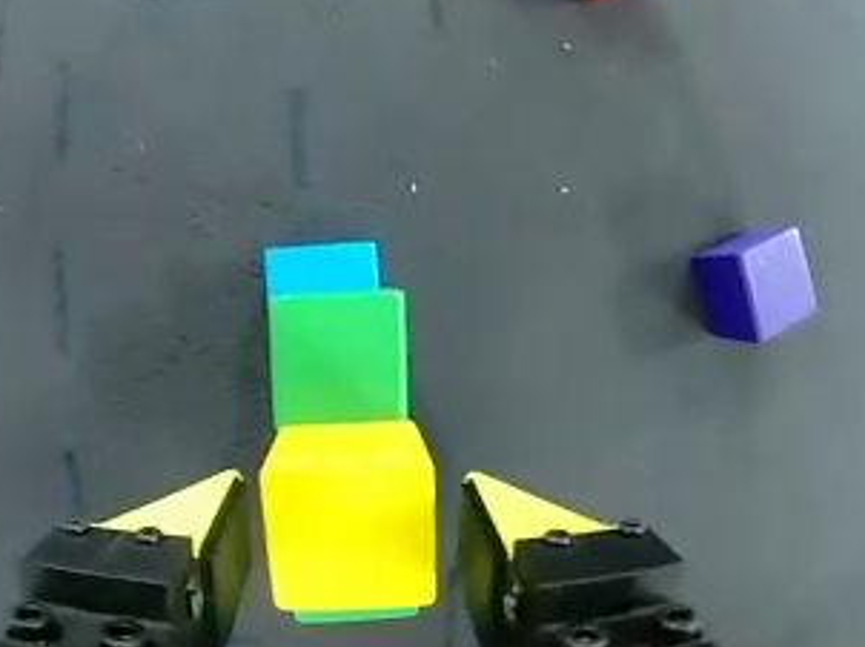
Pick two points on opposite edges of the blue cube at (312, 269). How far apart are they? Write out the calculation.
Physical size: about 3.0 cm
Edges: (264, 273), (378, 264)
Size in pixels = sqrt((378 - 264)^2 + (273 - 264)^2) = 114 px
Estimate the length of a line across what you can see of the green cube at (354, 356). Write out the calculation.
Physical size: about 2.9 cm
Edges: (270, 360), (405, 354)
Size in pixels = sqrt((405 - 270)^2 + (360 - 354)^2) = 135 px
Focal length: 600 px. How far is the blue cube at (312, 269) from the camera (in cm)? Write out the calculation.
Depth = focal length * physical size / size in pixels = 600 * 3.0 / 114 = 15.8 cm
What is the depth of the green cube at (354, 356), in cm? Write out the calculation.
Depth = focal length * physical size / size in pixels = 600 * 2.9 / 135 = 12.9 cm
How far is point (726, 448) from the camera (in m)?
0.184
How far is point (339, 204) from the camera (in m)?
0.189
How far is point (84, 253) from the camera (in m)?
0.189
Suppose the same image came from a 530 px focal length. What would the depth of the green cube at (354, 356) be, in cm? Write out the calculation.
Depth = focal length * physical size / size in pixels = 530 * 2.9 / 135 = 11.4 cm
